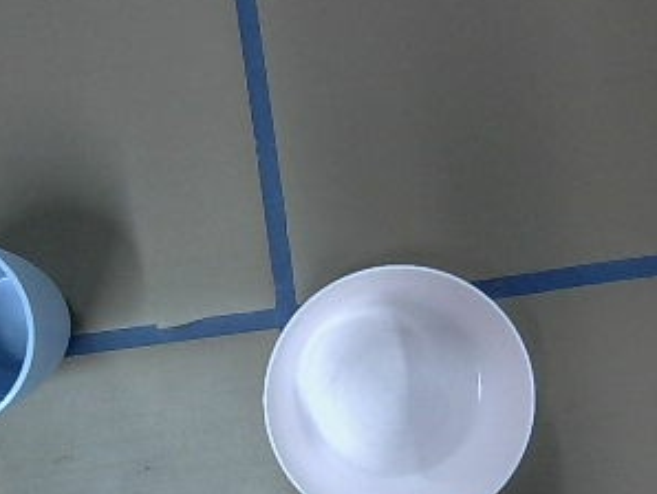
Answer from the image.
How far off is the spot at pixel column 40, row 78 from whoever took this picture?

49.6 cm.

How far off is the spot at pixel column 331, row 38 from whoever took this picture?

49.7 cm.

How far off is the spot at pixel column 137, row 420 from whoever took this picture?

49.3 cm.

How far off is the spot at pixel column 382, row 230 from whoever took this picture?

49.5 cm.

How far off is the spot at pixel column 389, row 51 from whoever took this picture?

49.7 cm.

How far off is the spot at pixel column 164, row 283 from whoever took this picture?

49.4 cm.

